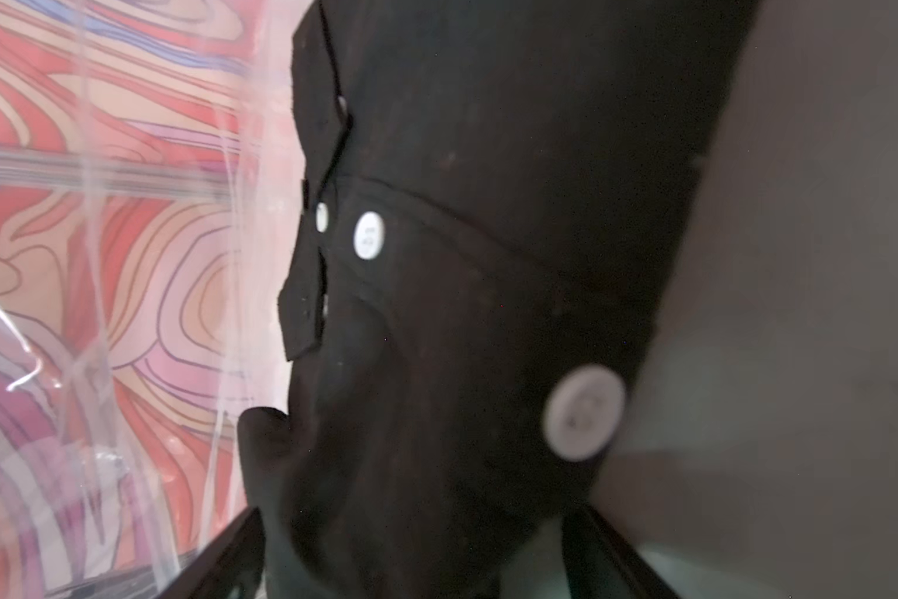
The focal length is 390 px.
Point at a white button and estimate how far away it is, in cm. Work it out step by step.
Location: (371, 225)
Edges: (369, 211), (369, 259)
Apparent span = 259 − 211 = 48 px
True span ≈ 1.1 cm
Distance from the camera = focal length × true span ÷ apparent span = 390 × 1.1 ÷ 48 = 8.9 cm
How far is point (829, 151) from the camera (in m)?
0.055
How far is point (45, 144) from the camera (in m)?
0.529
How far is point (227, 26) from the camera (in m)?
0.430
